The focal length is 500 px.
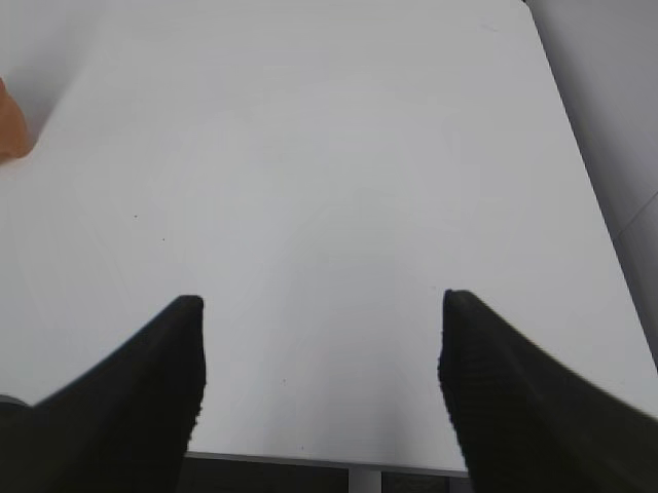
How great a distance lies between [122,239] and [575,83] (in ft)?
1.68

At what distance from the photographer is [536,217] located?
1.453ft

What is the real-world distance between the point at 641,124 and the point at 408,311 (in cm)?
30.7

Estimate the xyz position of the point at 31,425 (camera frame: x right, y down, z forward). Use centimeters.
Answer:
(-4.1, 2.7, 7.0)

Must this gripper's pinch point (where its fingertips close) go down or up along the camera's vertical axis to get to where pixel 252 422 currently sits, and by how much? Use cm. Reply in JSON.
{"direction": "down", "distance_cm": 9.8}

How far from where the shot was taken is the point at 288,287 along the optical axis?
380 millimetres

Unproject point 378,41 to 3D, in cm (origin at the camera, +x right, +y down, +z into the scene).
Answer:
(5.4, -21.3, 57.8)

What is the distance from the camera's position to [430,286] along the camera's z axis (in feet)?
1.28

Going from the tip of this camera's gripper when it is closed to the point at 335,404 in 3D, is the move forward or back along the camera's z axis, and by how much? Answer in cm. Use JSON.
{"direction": "forward", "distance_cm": 21.1}

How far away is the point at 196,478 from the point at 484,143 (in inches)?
14.87

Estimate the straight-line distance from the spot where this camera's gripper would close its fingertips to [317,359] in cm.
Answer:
23.7

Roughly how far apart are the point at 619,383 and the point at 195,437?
0.29m

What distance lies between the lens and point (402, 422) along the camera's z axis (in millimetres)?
329

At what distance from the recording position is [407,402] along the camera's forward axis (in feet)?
1.11

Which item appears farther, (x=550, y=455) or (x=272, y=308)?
(x=272, y=308)

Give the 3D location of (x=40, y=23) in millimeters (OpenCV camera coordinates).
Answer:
(-309, -218, 541)

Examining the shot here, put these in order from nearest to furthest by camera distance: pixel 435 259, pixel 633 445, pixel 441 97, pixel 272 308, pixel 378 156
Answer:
1. pixel 633 445
2. pixel 272 308
3. pixel 435 259
4. pixel 378 156
5. pixel 441 97

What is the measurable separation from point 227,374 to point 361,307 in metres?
0.11

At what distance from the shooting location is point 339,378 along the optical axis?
0.34m

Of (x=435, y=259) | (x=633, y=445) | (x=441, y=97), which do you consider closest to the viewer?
(x=633, y=445)

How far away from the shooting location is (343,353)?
1.158 feet

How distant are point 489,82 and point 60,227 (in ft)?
1.45

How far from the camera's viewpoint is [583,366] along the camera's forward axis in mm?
364

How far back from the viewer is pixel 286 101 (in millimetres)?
504

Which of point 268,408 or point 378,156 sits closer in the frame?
point 268,408

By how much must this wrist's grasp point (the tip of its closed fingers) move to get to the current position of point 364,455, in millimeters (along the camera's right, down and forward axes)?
(22, 116, 195)

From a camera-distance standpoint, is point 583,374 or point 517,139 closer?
point 583,374
